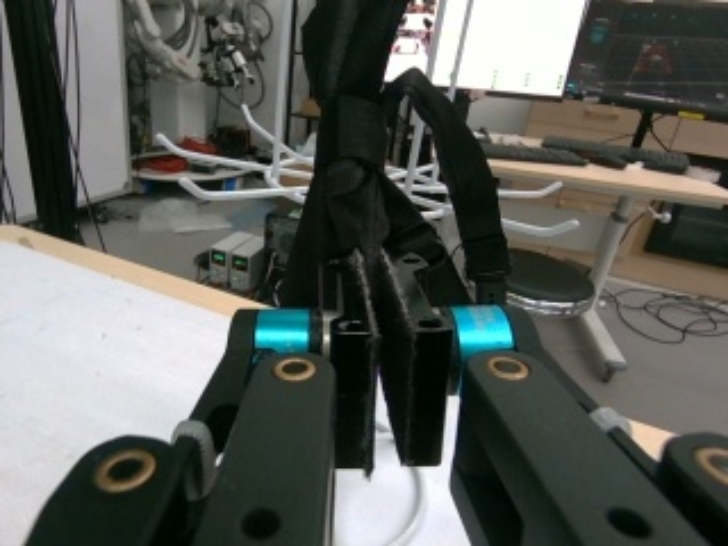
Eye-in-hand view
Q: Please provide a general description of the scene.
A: The photo shows an indoor workspace resembling a laboratory, with a dark gripper in the foreground above a white surface. A black item with straps is positioned just beyond the gripper, in front of a white rack with projecting arms. Screens, a desk, a stool and robotic equipment are visible in the background.
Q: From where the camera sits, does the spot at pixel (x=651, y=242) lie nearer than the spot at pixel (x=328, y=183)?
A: no
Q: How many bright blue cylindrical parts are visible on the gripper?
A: There are two bright blue cylindrical parts.
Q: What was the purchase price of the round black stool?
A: The photo cannot show that.
